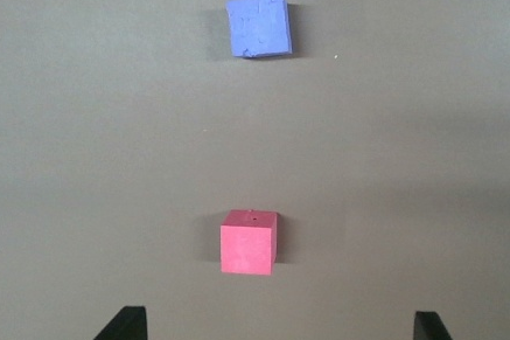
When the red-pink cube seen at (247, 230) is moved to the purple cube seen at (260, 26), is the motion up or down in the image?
up

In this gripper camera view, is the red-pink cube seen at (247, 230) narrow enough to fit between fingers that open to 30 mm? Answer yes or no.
No.

